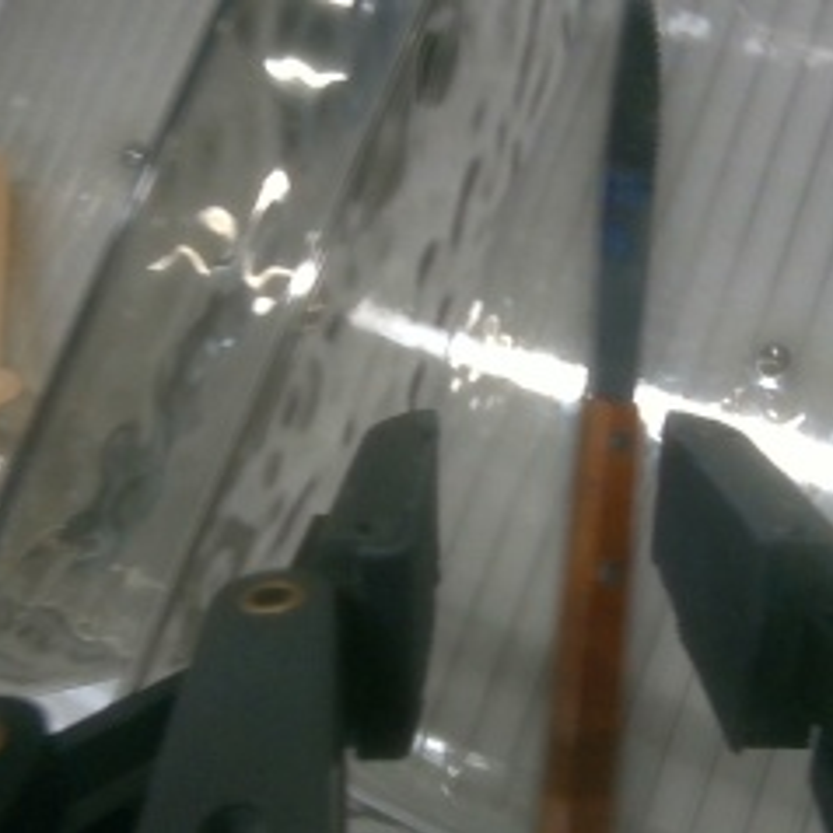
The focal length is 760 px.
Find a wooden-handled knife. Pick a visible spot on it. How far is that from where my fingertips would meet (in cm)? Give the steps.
Where the fingertips would meet: at (542, 464), depth ≈ 11.2 cm
Wooden-handled knife: at (600, 526), depth ≈ 17.5 cm
Ahead = object depth - fingertip depth = 17.5 - 11.2 = 6.3 cm
Right of the fingertips ≈ 1.8 cm
Down from the fingertips ≈ 1.8 cm
Straight-line distance = sqrt(ahead^2 + right^2 + down^2) = sqrt(6.3^2 + 1.8^2 + 1.8^2) = 6.8 cm
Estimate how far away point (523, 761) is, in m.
0.172
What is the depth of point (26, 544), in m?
0.130
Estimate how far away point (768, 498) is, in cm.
7.9
